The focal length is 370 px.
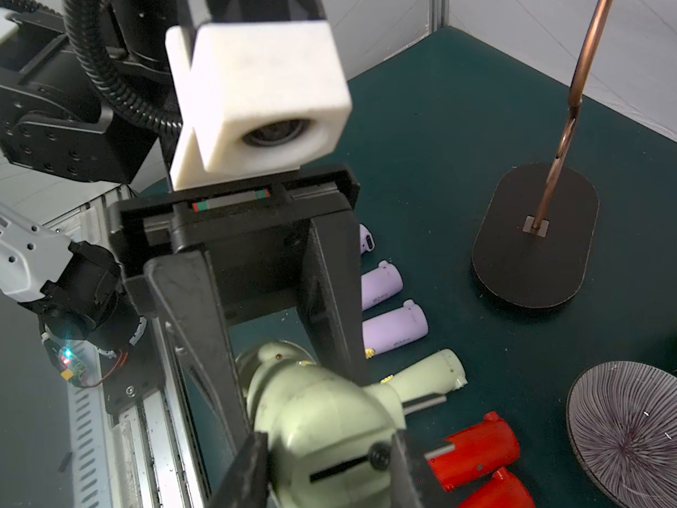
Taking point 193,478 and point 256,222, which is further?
point 193,478

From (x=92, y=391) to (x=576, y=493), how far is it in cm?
53.1

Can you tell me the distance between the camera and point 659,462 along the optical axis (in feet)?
1.112

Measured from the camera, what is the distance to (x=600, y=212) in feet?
1.644

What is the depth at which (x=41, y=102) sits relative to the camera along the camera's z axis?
17.8cm

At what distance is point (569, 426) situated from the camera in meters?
0.324

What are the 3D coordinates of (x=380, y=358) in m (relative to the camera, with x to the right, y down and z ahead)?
(0.048, 0.110, 0.434)

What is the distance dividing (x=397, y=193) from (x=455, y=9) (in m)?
0.463

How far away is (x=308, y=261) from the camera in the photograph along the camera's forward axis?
15.2cm

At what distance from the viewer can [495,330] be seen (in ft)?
1.427

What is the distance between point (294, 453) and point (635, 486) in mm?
374

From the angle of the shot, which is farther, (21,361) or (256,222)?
(21,361)

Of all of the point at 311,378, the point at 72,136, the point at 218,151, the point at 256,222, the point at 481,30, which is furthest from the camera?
the point at 481,30

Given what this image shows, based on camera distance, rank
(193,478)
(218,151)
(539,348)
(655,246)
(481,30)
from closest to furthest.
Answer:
1. (218,151)
2. (193,478)
3. (539,348)
4. (655,246)
5. (481,30)

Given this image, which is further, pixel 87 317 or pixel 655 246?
pixel 655 246

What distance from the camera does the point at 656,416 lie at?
0.349 meters

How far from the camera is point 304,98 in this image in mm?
76

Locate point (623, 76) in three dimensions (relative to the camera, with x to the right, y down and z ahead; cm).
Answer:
(42.7, -24.9, 57.0)

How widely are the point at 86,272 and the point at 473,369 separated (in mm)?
430

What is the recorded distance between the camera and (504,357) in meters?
0.417

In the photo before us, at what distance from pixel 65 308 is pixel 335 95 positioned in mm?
431

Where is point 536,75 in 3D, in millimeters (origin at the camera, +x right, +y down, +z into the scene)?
(354, -300, 675)

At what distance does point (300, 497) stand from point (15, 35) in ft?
0.797
